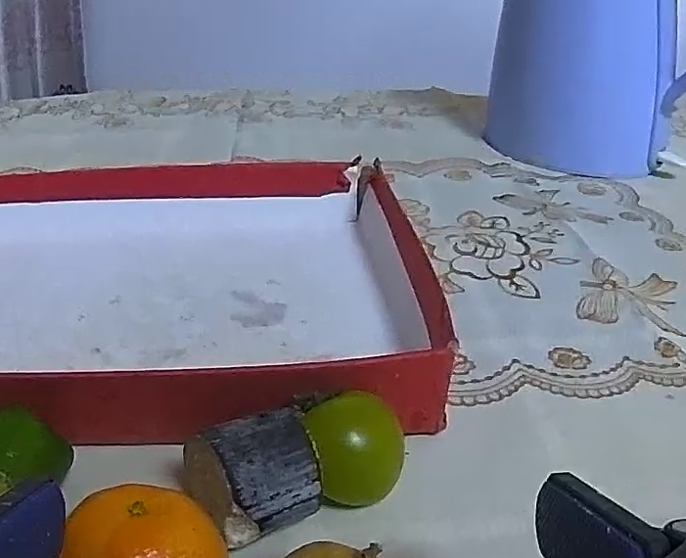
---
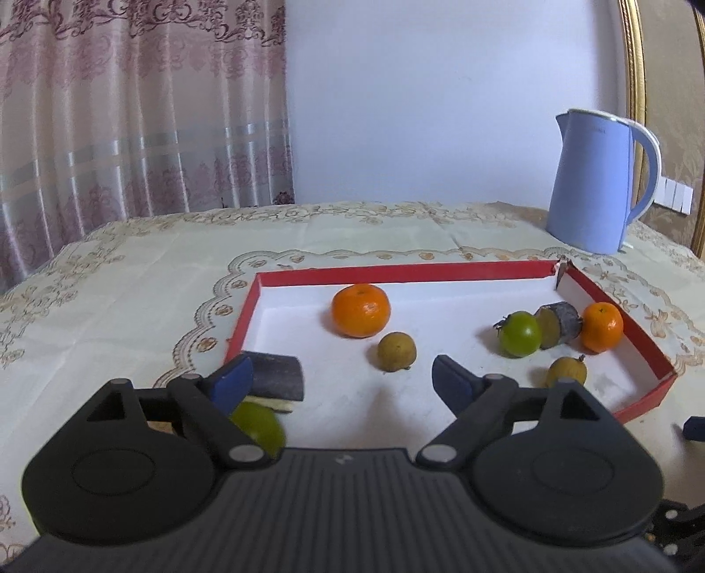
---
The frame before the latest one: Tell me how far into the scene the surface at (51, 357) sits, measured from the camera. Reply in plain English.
Seen from the camera, the surface at (51, 357) lies at a depth of 28.4 centimetres.

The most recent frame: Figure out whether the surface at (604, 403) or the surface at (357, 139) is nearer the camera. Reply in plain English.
Between the surface at (604, 403) and the surface at (357, 139), the nearer to the camera turns out to be the surface at (604, 403).

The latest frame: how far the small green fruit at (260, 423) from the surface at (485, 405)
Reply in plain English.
The estimated distance from the surface at (485, 405) to the small green fruit at (260, 423) is 11.1 centimetres.

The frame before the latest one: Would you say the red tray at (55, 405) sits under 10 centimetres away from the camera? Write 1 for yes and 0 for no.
0

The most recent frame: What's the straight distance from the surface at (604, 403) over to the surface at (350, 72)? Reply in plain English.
The segment joining the surface at (604, 403) and the surface at (350, 72) has a length of 121.6 centimetres.

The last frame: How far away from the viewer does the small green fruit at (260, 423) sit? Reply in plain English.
The picture puts the small green fruit at (260, 423) at a depth of 14.7 centimetres.

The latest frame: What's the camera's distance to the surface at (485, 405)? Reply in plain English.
The depth of the surface at (485, 405) is 7.9 centimetres.

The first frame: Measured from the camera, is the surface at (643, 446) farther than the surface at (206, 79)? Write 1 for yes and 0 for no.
0

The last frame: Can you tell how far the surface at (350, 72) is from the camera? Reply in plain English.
Looking through the camera, the surface at (350, 72) is about 103.1 centimetres away.

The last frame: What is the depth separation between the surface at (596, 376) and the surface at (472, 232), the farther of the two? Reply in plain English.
The depth of the surface at (472, 232) exceeds that of the surface at (596, 376) by 28.1 centimetres.

